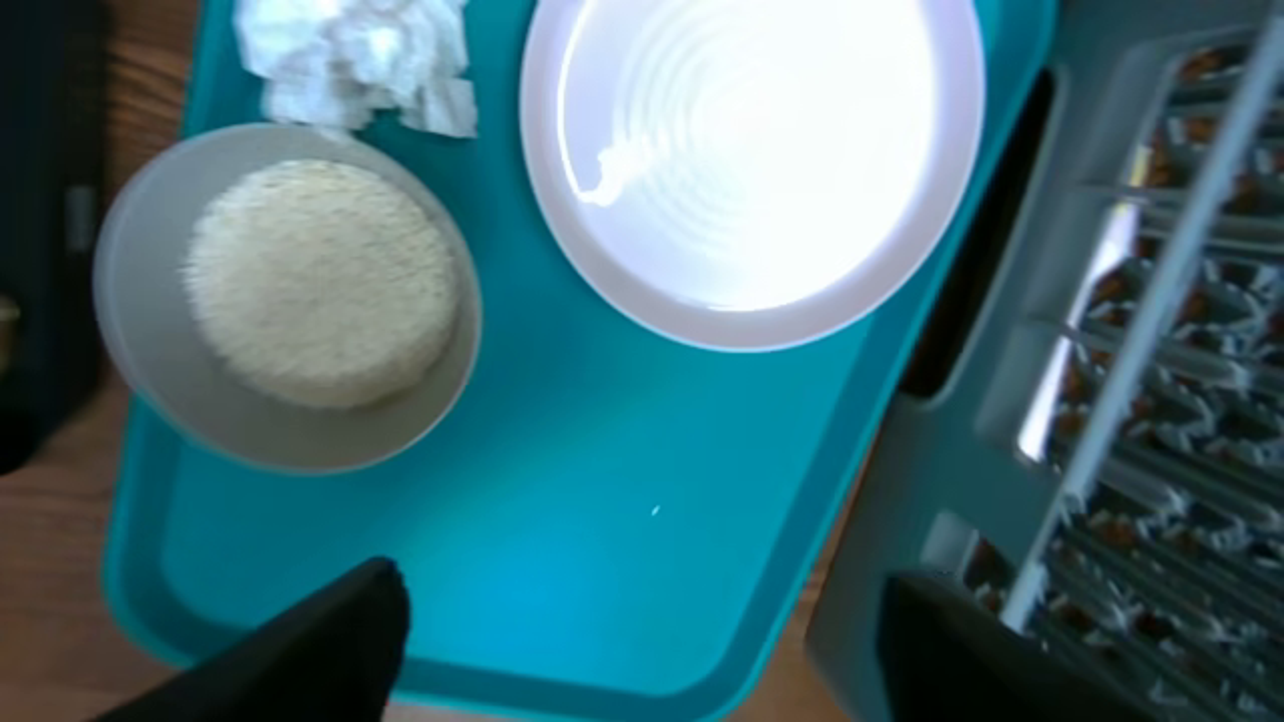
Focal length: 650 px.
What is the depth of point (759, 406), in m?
0.31
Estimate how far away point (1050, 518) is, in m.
0.23
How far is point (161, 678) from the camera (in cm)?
30.3
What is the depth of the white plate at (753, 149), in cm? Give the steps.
Actual size ≈ 18.3 cm
Edges: (530, 176), (968, 176)
Apparent size = 968 - 530 = 438 px
Depth = focal length * actual size / apparent size = 650 * 18.3 / 438 = 27.2 cm
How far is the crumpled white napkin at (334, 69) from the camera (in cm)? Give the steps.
Actual size ≈ 7.2 cm
Edges: (243, 69), (466, 69)
Apparent size = 466 - 243 = 223 px
Depth = focal length * actual size / apparent size = 650 * 7.2 / 223 = 21.0 cm
